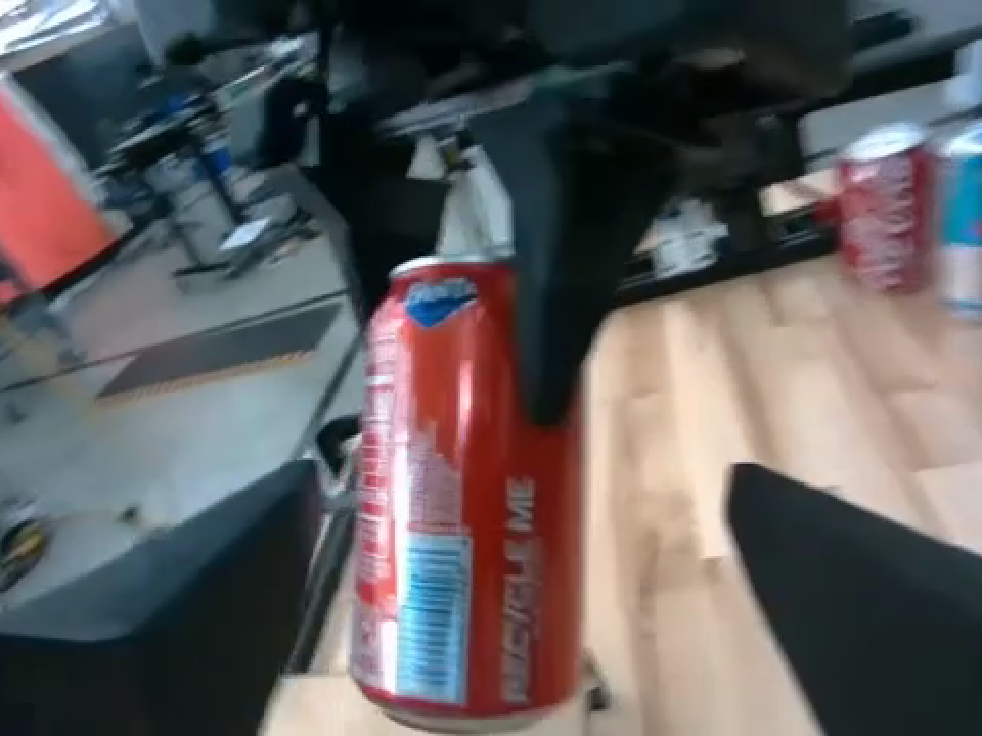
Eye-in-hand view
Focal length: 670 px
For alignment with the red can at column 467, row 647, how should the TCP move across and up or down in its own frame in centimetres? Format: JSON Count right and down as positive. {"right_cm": -1.0, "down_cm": 6.0}
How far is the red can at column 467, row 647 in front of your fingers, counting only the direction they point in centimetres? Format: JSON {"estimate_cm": 3.0}
